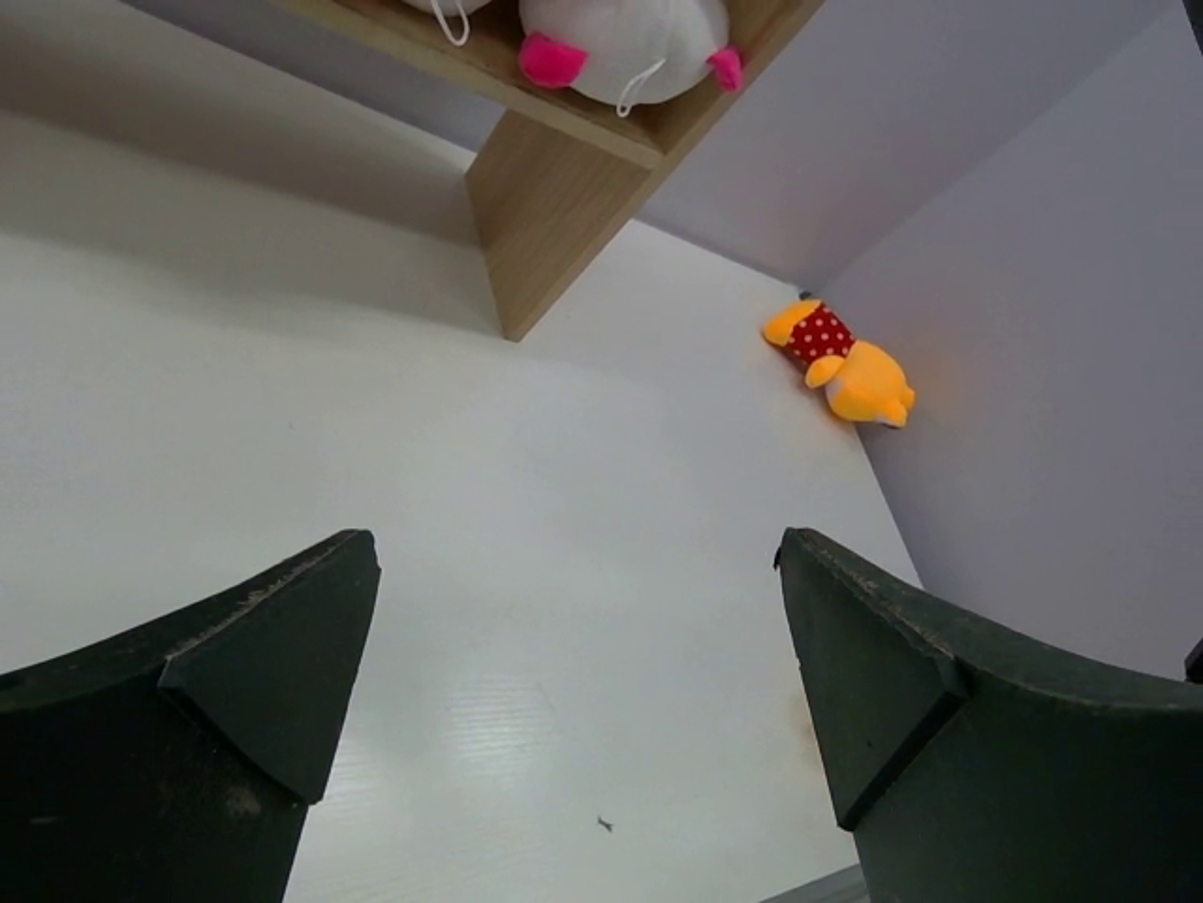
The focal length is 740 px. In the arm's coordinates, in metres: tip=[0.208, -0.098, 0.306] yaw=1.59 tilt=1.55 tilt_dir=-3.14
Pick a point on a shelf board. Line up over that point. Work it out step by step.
Shelf board: pixel (395, 29)
Where the gripper would land: (224, 814)
Offset right in the picture: about -0.064 m (as if seen from straight overhead; perspective puts the point's pixel right of the landing spot)
Offset up in the picture: about 0.319 m
Picture right, in the arm's axes = (cos(yaw), sin(yaw)) = (cos(1.59), sin(1.59)) = (-0.019, 1.000)
Picture up, in the arm's axes = (-sin(yaw), cos(yaw)) = (-1.000, -0.019)
Move = offset right * picture right + offset up * picture up = -0.064 * (-0.019, 1.000) + 0.319 * (-1.000, -0.019) = (-0.318, -0.070) m
New position = tip + move = (0.208, -0.098) + (-0.318, -0.070) = (-0.110, -0.168) m
Distance to move = sqrt((-0.318)^2 + (-0.070)^2) = 0.326 m
Lined up already (within 0.02 m)? 0.326 >= 0.02, so no
